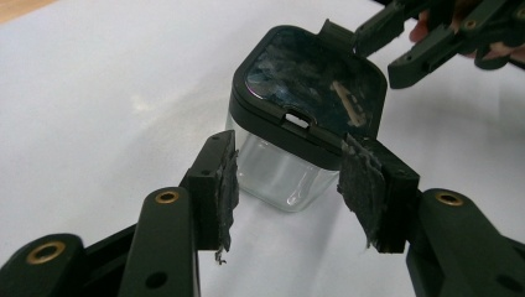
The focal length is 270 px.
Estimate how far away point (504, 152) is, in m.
0.276
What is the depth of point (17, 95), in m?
0.194
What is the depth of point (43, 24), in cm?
23.9
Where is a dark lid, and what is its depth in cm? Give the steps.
Pixel: (308, 90)
Endpoints: (249, 56), (379, 122)
Size in the image = sqrt((379 - 249)**2 + (122 - 56)**2) = 146 px
Physical size ~ 7.6 cm
Distance = focal length * physical size / size in the image = 270 * 7.6 / 146 = 14.1 cm
